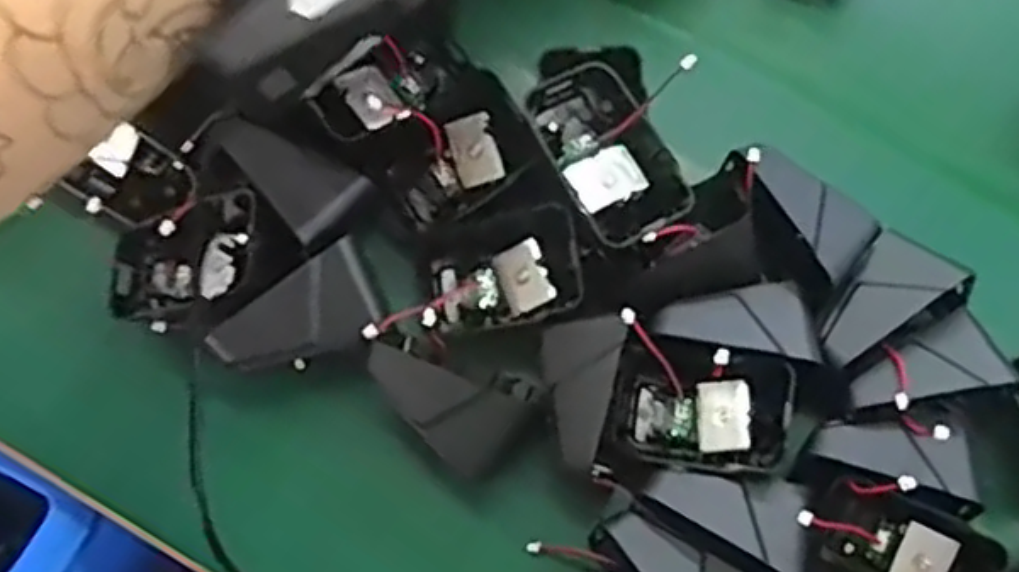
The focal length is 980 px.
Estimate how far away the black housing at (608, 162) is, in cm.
38.5
